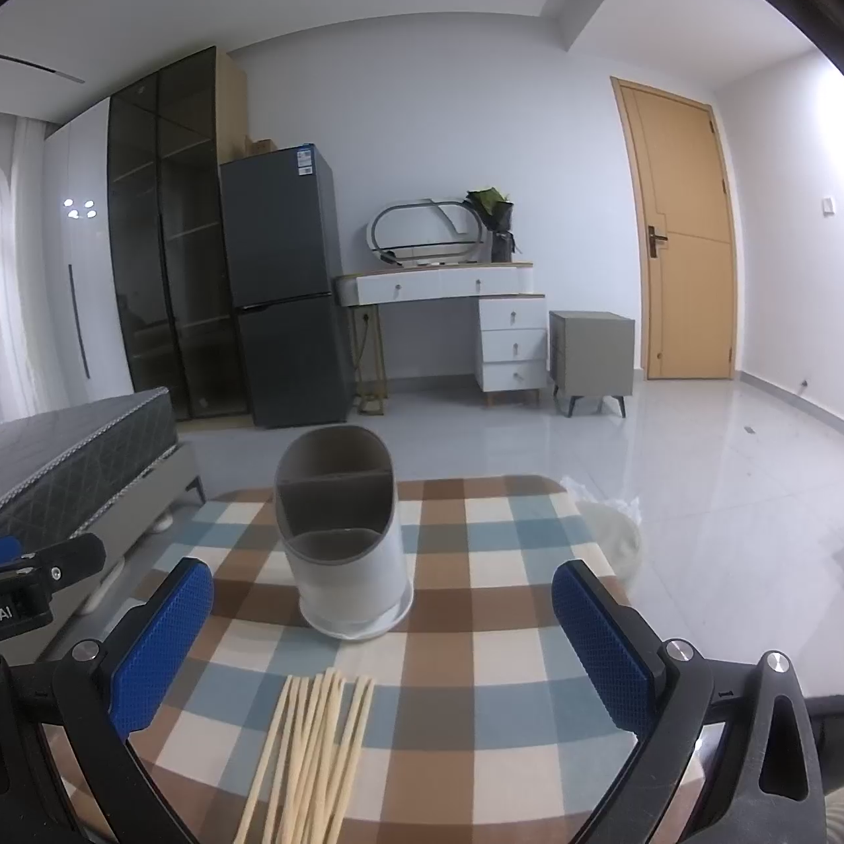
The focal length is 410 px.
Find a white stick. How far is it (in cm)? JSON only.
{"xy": [276, 717], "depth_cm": 27.4}
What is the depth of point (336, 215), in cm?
204.0
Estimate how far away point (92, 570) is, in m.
0.140
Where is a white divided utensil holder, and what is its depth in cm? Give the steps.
Pixel: (335, 484)
Opposite edges: (323, 427), (359, 640)
Size in pixels = sqrt((359 - 323)**2 + (640 - 427)**2) = 216 px
Physical size ~ 20.5 cm
Distance = focal length * physical size / size in pixels = 410 * 20.5 / 216 = 38.9 cm
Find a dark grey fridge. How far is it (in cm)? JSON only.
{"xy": [280, 215], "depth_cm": 163.2}
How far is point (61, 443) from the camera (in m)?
0.805
